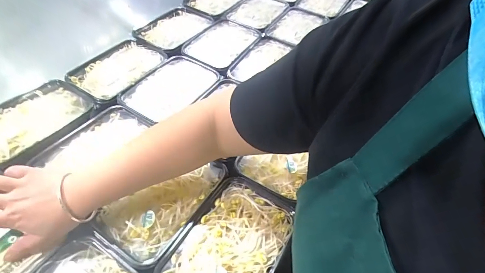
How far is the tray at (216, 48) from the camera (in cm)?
65.3
